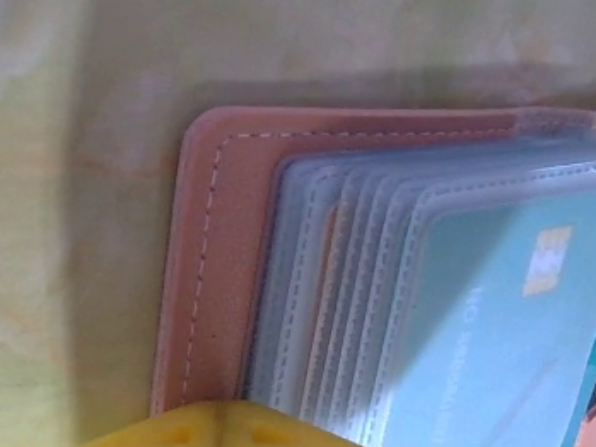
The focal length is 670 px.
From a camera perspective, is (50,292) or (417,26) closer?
(50,292)

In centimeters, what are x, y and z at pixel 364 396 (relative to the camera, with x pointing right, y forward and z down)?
(0.9, 9.2, 2.3)

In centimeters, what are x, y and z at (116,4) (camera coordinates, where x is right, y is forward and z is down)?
(-1.8, 6.6, -2.2)

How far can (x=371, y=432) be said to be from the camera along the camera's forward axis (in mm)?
95

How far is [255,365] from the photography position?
0.09 meters

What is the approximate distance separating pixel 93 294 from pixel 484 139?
0.07 metres

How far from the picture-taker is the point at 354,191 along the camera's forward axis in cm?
8.4

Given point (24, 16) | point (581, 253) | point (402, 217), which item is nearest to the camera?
point (24, 16)

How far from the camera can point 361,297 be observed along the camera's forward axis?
8.7cm

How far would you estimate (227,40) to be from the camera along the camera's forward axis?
2.99 inches

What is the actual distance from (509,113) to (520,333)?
36mm

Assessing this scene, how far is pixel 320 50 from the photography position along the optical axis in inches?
3.36

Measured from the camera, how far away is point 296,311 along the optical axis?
0.285 ft

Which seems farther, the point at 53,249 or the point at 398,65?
the point at 398,65

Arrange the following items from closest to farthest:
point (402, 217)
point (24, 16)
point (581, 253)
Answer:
1. point (24, 16)
2. point (402, 217)
3. point (581, 253)

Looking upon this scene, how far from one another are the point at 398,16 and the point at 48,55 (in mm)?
49

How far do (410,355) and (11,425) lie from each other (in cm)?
5.1

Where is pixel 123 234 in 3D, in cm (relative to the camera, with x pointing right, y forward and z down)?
(-2.0, 7.6, 0.1)

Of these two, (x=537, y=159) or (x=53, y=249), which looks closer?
(x=53, y=249)

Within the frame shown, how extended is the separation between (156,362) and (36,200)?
2.9cm

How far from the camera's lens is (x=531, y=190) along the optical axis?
96mm

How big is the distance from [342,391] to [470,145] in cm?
4.2

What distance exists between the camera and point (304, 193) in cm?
8.2
